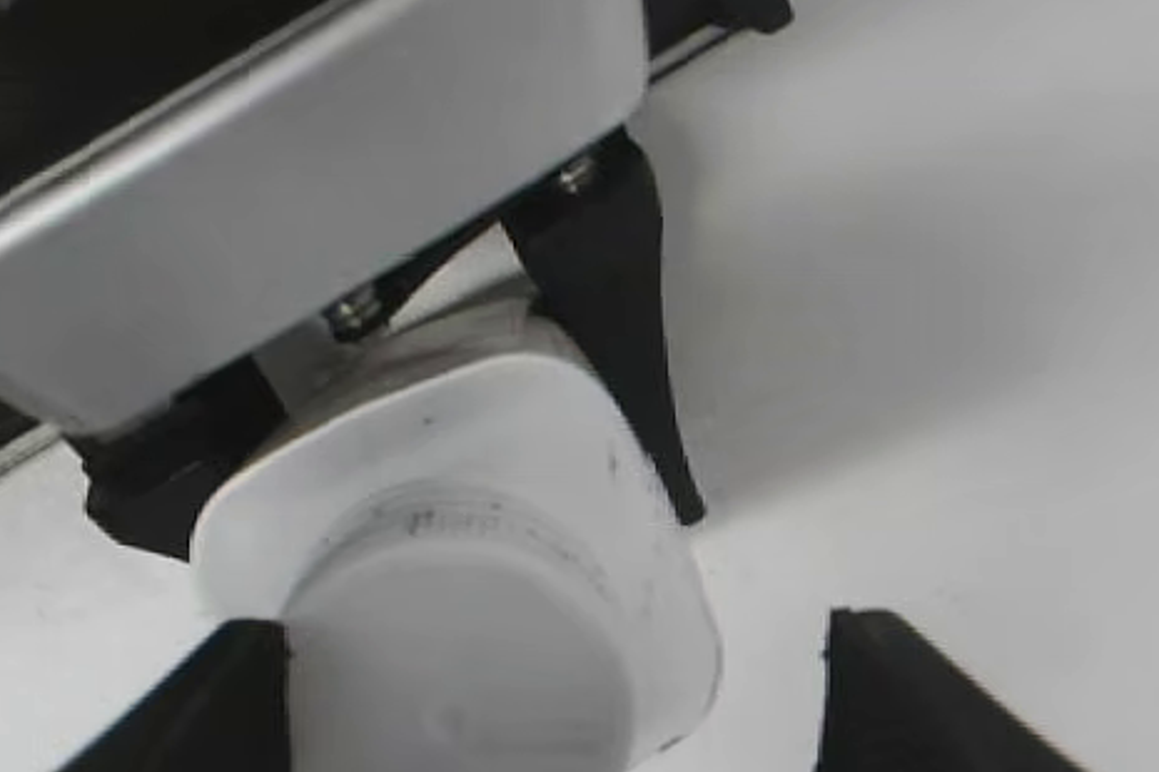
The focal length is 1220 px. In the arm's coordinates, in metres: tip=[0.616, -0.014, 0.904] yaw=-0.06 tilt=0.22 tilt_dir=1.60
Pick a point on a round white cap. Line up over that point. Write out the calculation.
Round white cap: at (457, 708)
Where the gripper would land: (562, 703)
Offset right in the picture ≈ -0.011 m
Offset up in the picture ≈ 0.000 m
Picture right, in the arm's axes = (cos(yaw), sin(yaw)) = (cos(-0.06), sin(-0.06)) = (0.998, -0.060)
Picture up, in the arm's axes = (-sin(yaw), cos(yaw)) = (0.060, 0.998)
Move = offset right · picture right + offset up · picture up = -0.011 · (0.998, -0.060) + 0.000 · (0.060, 0.998) = (-0.011, 0.001) m
New position = tip + move = (0.616, -0.014) + (-0.011, 0.001) = (0.605, -0.013) m
Length of the move = √((-0.011)² + 0.001²) = 0.011 m
Lined up to begin with (within 0.02 m)? 0.011 < 0.02, so yes
